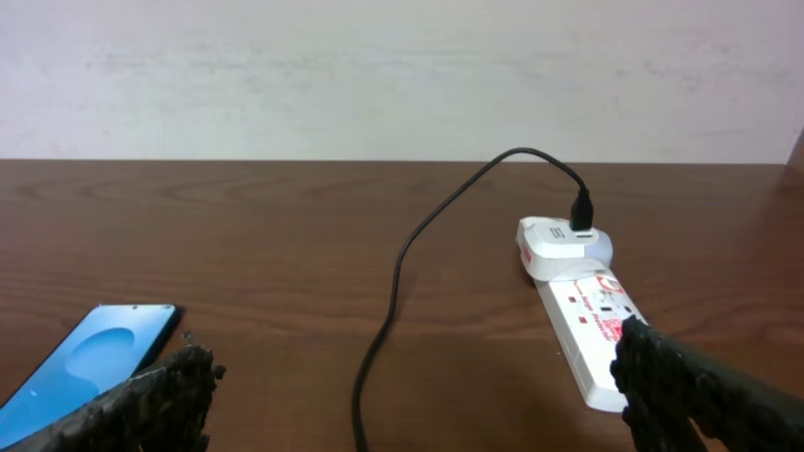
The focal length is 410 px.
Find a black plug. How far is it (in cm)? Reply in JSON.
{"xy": [582, 212], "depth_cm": 33.2}
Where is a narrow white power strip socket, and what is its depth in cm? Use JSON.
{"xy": [565, 255], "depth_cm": 32.7}
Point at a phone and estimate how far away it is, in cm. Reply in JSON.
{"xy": [113, 345], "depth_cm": 30.3}
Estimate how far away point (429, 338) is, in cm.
32.0
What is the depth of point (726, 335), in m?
0.320
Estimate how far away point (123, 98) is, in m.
0.579
